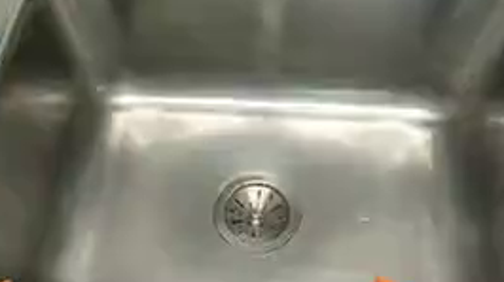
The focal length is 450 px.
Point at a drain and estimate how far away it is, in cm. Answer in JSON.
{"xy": [254, 216], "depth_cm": 59.4}
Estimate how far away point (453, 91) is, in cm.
56.1
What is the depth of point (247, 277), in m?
0.557
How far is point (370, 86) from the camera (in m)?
0.607
